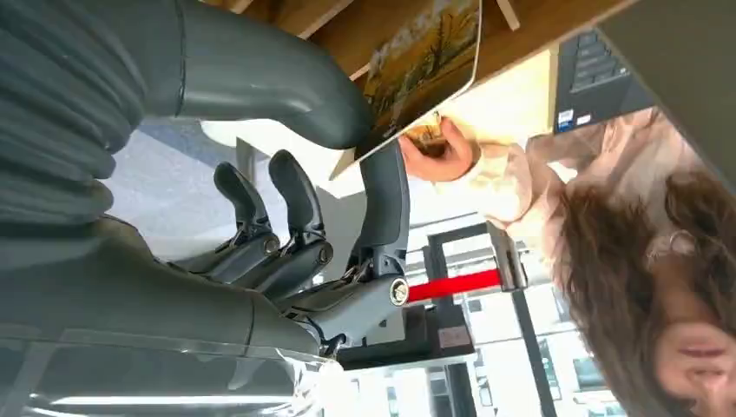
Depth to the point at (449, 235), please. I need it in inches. 133.7 inches.
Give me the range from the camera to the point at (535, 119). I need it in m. 0.478 meters.
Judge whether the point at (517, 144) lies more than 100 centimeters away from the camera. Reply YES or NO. NO.
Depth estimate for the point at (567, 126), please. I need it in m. 0.482 meters.
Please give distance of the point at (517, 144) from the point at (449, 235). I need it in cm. 292.2 centimeters.
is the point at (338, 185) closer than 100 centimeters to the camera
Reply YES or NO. YES.
